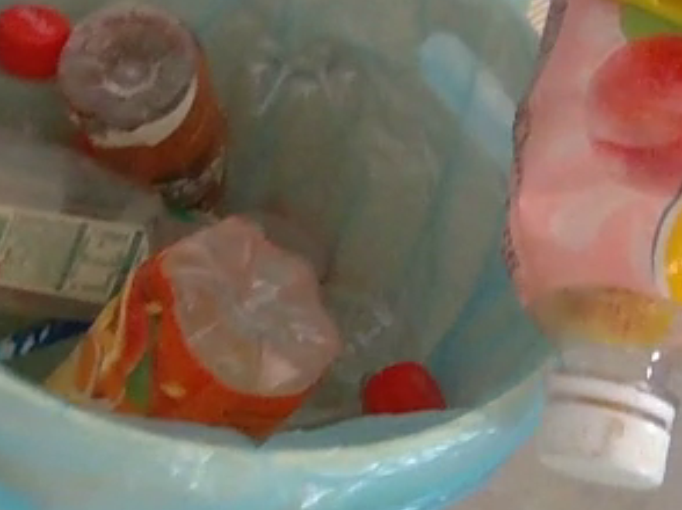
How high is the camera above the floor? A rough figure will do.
487mm.
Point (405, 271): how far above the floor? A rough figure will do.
180mm.
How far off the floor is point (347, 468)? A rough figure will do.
296mm.
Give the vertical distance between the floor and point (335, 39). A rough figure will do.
237mm.
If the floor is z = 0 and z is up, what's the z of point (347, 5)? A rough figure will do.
255mm.
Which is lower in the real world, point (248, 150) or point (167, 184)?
Point (248, 150).
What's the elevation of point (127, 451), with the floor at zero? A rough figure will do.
295mm.
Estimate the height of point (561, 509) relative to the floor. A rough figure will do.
0mm.
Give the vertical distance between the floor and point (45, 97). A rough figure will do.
218mm.
